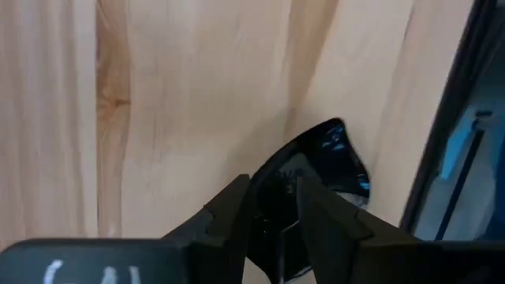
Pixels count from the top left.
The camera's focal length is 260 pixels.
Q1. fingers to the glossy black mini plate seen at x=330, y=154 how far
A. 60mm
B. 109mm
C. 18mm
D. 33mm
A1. A.

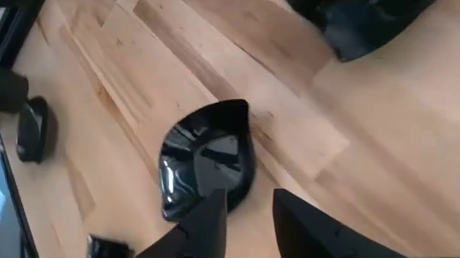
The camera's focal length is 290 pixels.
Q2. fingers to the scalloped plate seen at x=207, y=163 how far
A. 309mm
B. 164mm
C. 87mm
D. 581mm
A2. C.

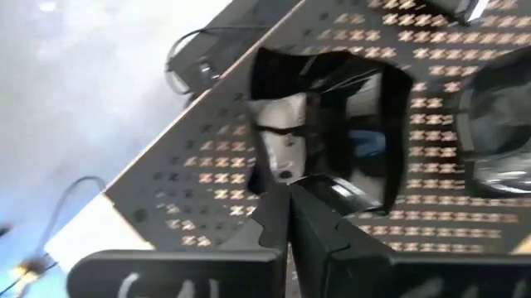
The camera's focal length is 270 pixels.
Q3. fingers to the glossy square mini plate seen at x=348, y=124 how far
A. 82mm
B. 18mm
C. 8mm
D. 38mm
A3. A.

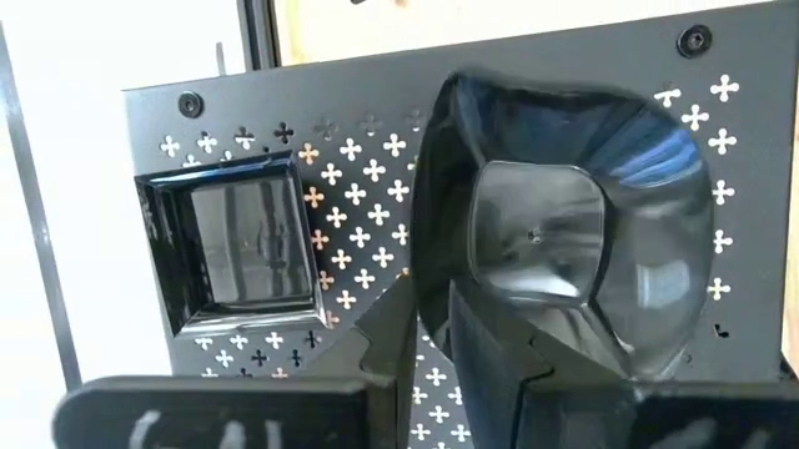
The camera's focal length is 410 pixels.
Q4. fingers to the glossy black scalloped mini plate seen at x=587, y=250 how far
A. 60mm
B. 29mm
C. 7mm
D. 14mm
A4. A.

